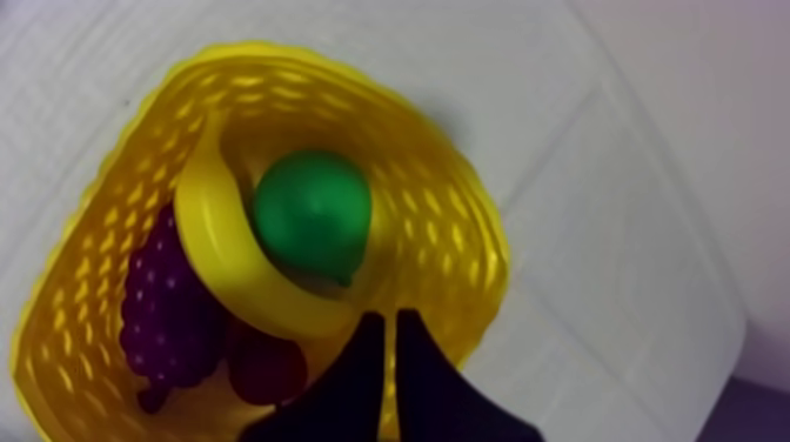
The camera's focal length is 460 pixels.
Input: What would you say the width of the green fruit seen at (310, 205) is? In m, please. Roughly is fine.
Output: 0.06 m
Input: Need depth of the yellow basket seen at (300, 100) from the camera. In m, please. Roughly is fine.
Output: 0.18 m
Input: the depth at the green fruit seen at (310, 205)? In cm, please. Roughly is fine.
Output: 21 cm
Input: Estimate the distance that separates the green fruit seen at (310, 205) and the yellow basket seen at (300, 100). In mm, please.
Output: 51 mm
